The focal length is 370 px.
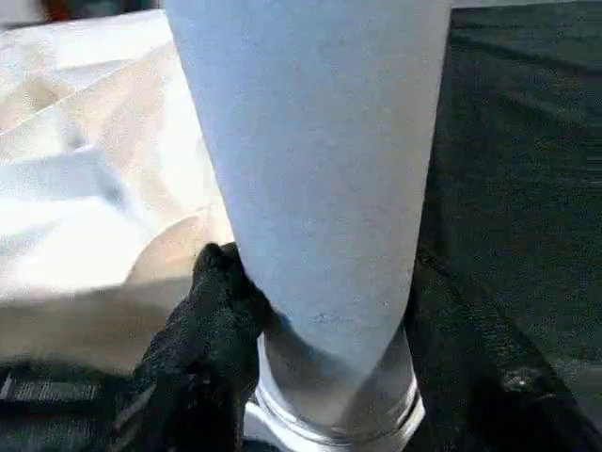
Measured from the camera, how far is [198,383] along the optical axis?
63mm

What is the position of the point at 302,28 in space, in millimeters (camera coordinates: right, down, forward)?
(0, -26, 48)

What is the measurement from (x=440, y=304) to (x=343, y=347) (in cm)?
2.4

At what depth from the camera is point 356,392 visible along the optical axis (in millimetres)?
97

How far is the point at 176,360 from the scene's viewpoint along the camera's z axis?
6.6 centimetres

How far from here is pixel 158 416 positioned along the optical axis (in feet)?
0.190

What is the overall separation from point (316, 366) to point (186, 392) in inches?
1.51

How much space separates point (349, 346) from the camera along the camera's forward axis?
86 millimetres

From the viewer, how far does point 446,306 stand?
0.080 metres

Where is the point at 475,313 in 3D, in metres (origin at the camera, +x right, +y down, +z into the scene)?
(0.036, 0.017, 0.076)

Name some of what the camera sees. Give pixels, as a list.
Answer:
- leg (320,169)

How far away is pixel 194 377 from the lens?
0.209ft

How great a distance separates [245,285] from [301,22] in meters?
0.056

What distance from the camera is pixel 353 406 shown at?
0.330 feet
